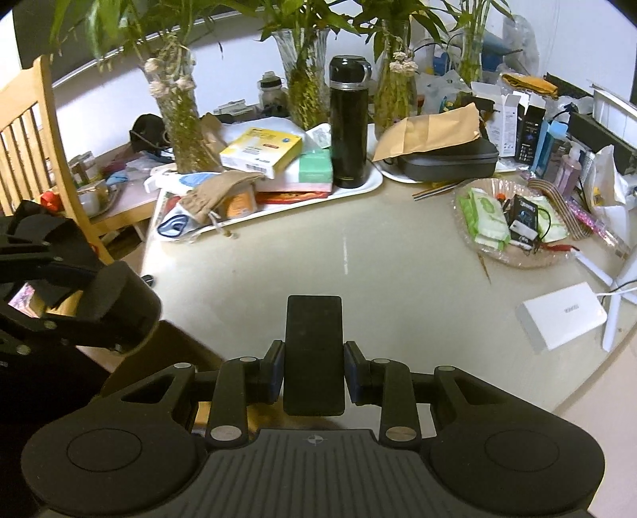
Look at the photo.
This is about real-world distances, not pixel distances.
Q1. Give me the direct distance from point x=365, y=250 to point x=511, y=239.
A1. Roughly 24.3 cm.

Q2. Please identify which of point x=511, y=239 and point x=557, y=356 is nearest the camera.
A2. Point x=557, y=356.

Q3. Estimate how far from the lens point x=492, y=281 is.
A3. Roughly 37.4 cm.

Q4. For the log: distance between point x=105, y=303 and point x=536, y=142?
A4. Roughly 82.9 cm.

Q5. Estimate the camera's range to point x=536, y=142.
A5. Roughly 51.4 cm.

Q6. camera to point x=105, y=303 distance pls
A6. Roughly 15.4 cm.

Q7. Is point x=240, y=29 farther from the camera than point x=365, y=250?
A7. Yep.

Q8. Compute the norm of the vector from point x=240, y=29 to point x=492, y=281.
A8. Roughly 105.2 cm.

